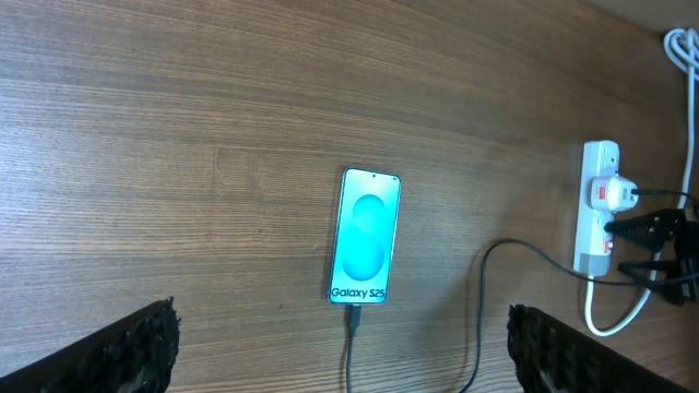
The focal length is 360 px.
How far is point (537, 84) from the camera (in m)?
0.505
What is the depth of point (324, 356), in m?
0.381
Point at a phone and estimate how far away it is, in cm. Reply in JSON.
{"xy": [369, 194], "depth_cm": 38.8}
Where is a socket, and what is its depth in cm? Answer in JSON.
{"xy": [601, 153], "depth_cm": 52.9}
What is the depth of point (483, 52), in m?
0.461
